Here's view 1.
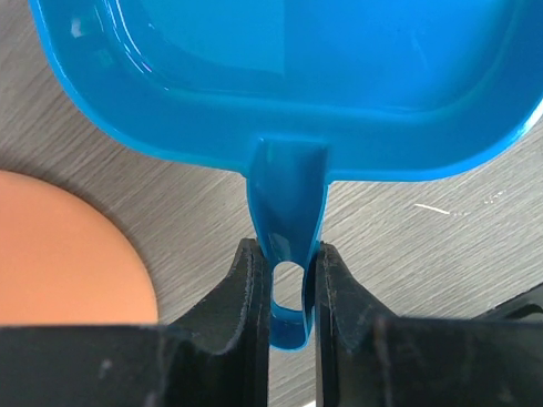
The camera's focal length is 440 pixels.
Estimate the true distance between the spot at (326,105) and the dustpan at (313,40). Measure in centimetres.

2 centimeters.

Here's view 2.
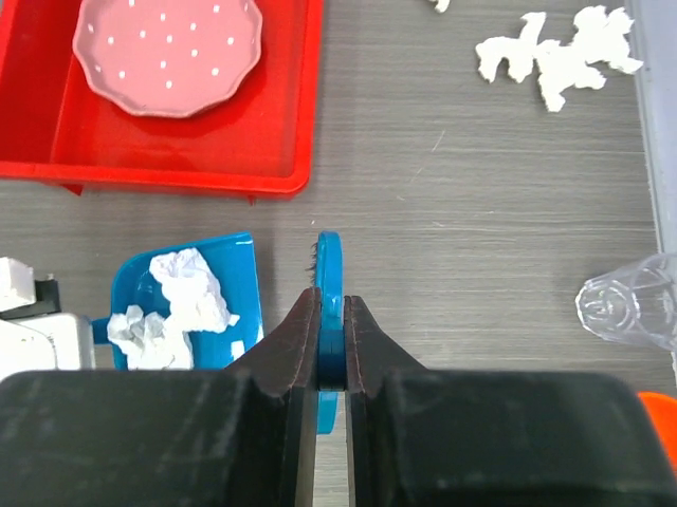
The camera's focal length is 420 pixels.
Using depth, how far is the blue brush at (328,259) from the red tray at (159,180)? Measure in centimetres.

27 centimeters.

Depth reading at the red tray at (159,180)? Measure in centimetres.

35 centimeters.

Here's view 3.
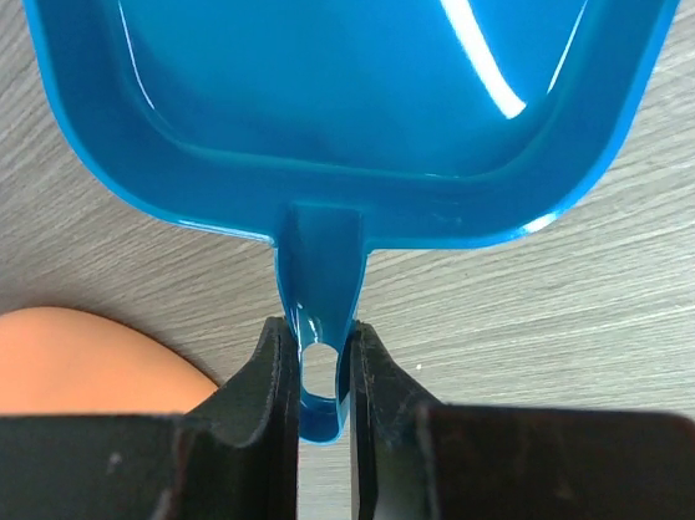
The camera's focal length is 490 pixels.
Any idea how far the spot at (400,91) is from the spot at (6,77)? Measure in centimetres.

17 centimeters.

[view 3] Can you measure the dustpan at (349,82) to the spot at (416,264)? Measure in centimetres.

9 centimeters.

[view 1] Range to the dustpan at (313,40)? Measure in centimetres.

11 centimeters.

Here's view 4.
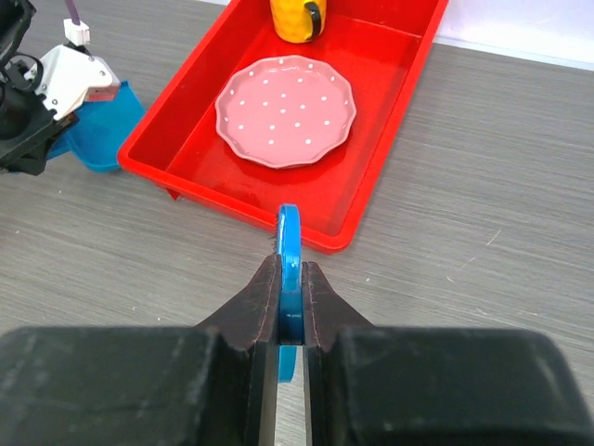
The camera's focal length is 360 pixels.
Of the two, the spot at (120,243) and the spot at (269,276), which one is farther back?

The spot at (120,243).

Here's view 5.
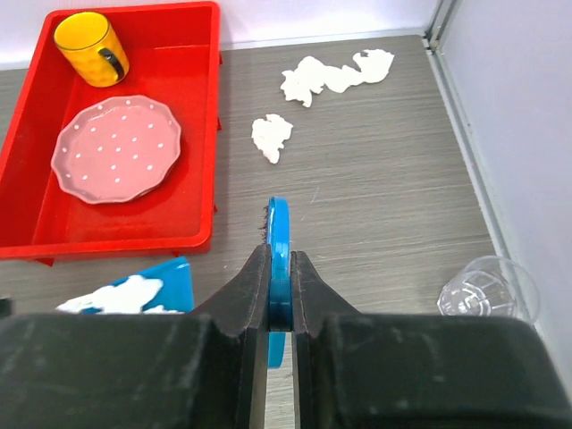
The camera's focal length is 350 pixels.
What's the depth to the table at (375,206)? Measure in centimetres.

51 centimeters.

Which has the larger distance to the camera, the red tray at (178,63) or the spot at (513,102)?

The red tray at (178,63).

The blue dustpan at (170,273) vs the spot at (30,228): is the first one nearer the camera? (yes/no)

Yes.

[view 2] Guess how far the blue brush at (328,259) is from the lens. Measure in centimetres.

14 centimeters.

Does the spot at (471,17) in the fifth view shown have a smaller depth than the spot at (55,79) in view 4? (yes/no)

No.

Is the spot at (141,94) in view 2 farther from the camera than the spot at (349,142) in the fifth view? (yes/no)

No.

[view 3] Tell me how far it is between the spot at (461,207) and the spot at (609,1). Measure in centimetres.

5 centimeters.

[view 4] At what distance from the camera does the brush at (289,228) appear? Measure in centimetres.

13 centimeters.

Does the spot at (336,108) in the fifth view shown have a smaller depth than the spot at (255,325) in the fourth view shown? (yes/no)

No.

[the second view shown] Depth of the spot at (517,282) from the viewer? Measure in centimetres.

43 centimeters.

